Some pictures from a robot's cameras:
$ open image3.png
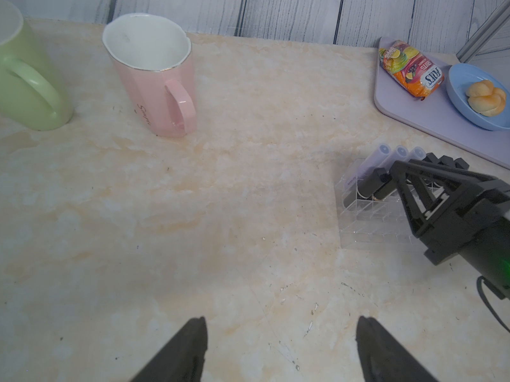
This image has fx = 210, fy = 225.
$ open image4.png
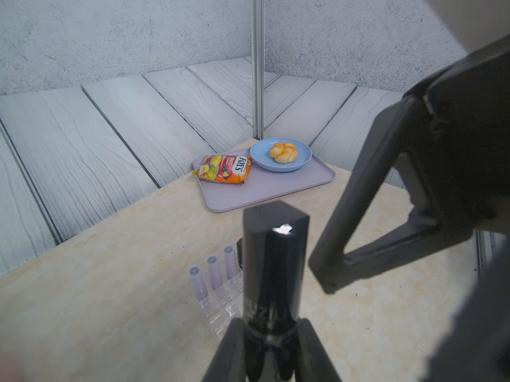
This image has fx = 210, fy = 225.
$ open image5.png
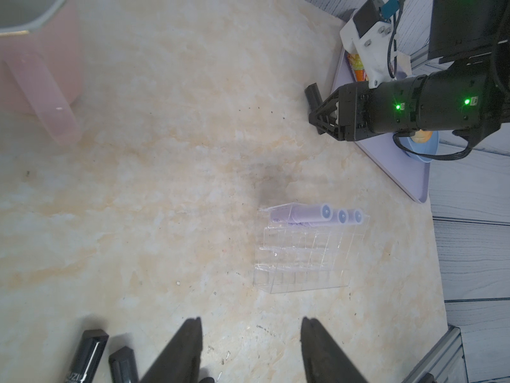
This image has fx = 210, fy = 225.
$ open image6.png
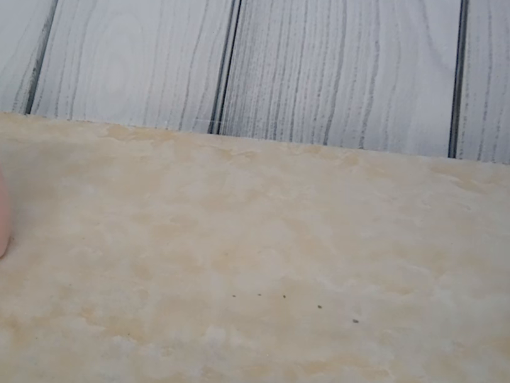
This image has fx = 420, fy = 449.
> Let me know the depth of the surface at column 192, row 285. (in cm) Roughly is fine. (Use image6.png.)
27cm or so.
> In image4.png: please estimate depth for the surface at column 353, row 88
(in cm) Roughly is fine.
The depth is 63cm.
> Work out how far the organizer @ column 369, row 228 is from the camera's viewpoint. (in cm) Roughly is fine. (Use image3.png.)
Maybe 30cm.
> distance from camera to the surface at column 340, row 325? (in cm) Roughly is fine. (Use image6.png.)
Roughly 26cm from the viewpoint.
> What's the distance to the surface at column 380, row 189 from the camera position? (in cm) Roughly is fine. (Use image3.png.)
It's about 25cm away.
